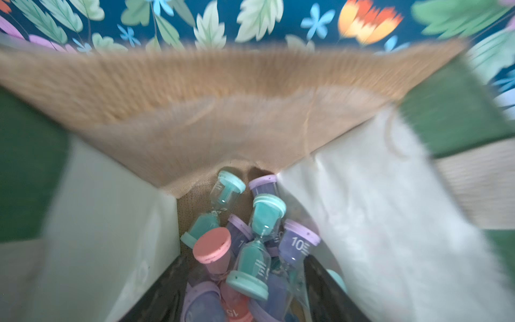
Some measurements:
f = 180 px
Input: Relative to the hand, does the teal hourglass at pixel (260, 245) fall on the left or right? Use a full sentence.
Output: For alignment with the teal hourglass at pixel (260, 245), the direction of travel is right.
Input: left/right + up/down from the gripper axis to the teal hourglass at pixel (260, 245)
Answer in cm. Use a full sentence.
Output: The sideways and vertical offset from the gripper's axis to the teal hourglass at pixel (260, 245) is 1 centimeter to the right and 8 centimeters down.
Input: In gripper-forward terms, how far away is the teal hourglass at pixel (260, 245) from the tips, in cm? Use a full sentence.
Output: The fingertips would come level with the teal hourglass at pixel (260, 245) after a forward move of 7 centimeters.
